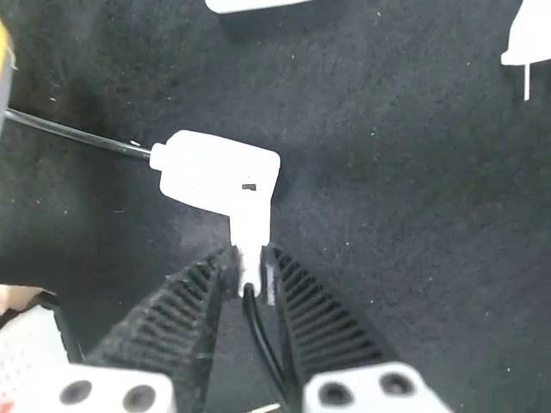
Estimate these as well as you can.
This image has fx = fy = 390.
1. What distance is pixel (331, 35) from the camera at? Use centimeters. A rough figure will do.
16
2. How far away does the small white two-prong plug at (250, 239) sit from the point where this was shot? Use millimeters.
129
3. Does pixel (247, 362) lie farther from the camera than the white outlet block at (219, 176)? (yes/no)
yes
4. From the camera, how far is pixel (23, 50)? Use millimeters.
167
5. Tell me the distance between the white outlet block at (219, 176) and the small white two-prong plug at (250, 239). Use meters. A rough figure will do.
0.05
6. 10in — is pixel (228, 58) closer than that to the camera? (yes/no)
yes
